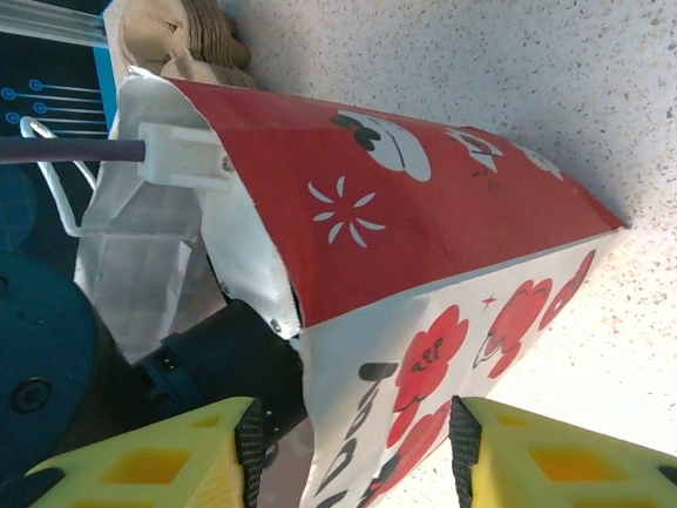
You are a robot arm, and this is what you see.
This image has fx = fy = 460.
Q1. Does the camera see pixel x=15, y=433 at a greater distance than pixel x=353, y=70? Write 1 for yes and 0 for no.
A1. 0

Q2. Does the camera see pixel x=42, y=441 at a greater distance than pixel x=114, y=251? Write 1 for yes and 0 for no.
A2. 0

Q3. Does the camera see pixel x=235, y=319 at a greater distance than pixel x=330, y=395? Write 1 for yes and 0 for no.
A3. 1

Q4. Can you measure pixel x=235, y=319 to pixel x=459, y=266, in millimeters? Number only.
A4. 73

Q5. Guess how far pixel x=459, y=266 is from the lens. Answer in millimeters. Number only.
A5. 134

